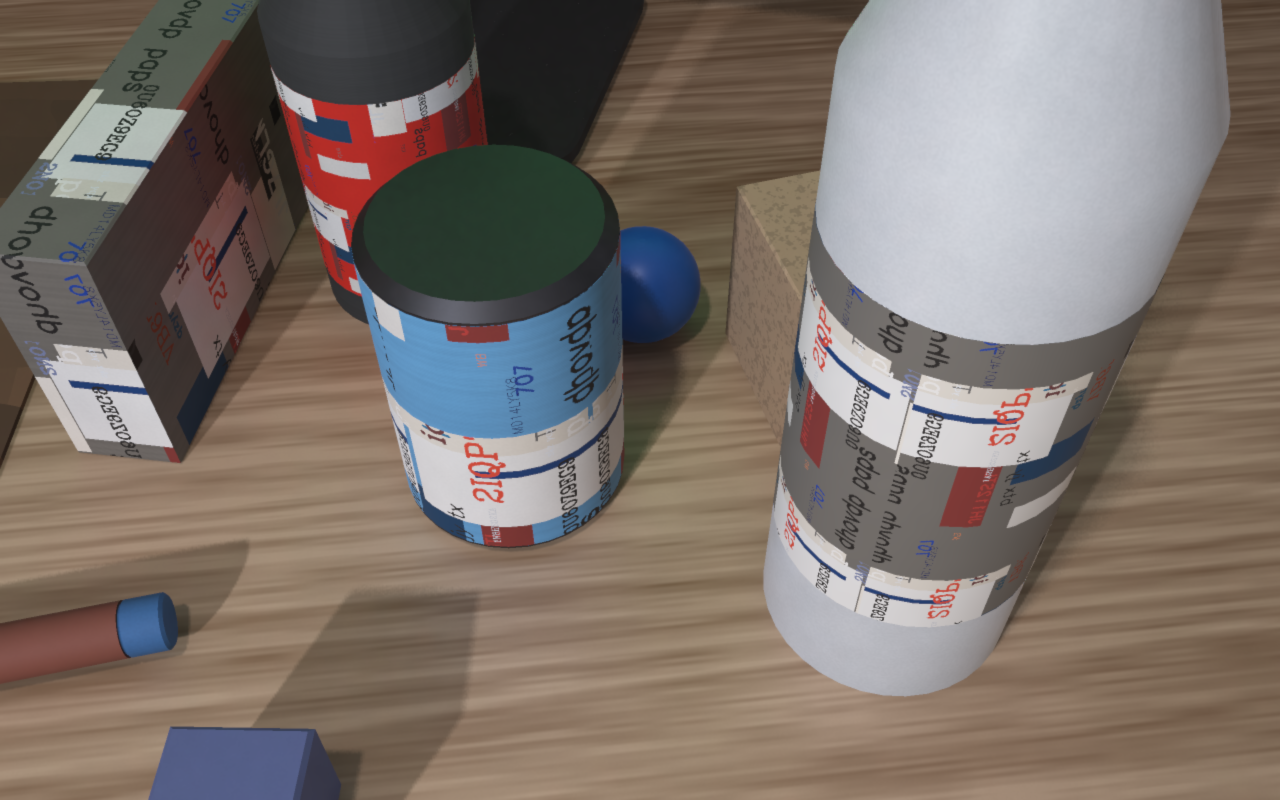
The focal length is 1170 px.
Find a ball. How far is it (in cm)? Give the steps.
Pixel: (656, 284)
Edges: (659, 229), (661, 339)
Size in the image = √((661 - 659)² + (339 - 229)²) = 110 px
Real size ≈ 3.9 cm
Distance = focal length · real size / size in the image = 1170 · 3.9 / 110 = 41.5 cm
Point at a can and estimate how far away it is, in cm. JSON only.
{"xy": [498, 339], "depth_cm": 30.5}
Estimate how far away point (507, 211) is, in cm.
32.4
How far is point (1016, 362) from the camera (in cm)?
23.8
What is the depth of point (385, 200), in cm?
32.7
